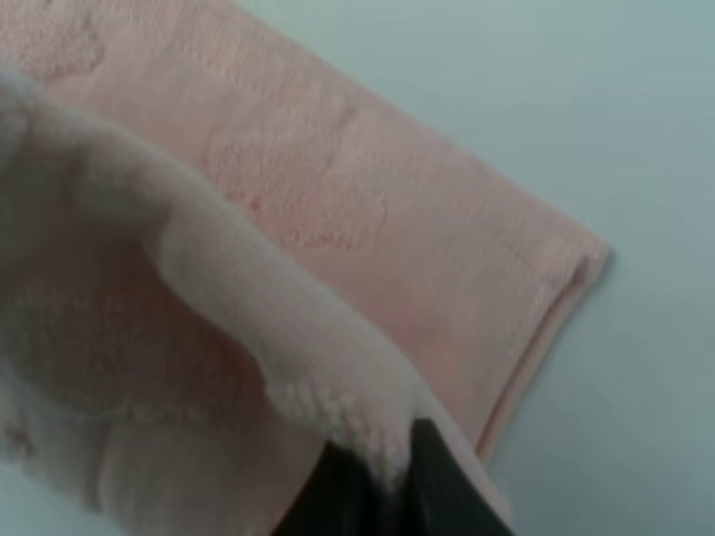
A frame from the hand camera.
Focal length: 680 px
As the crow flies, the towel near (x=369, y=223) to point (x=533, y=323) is 6 cm.
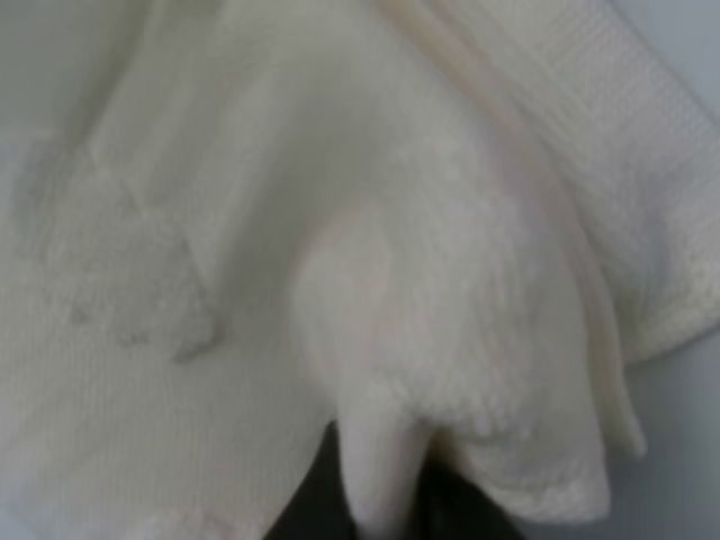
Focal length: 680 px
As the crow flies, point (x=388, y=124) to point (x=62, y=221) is 6 cm.
